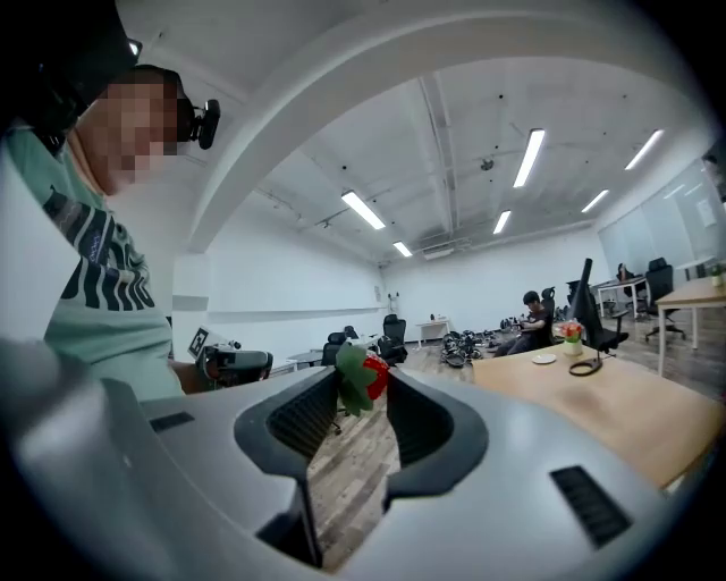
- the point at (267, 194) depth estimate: 2.15 metres
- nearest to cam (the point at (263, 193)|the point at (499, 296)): the point at (263, 193)
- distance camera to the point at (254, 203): 2.27 metres
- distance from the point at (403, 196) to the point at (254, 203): 2.70 metres
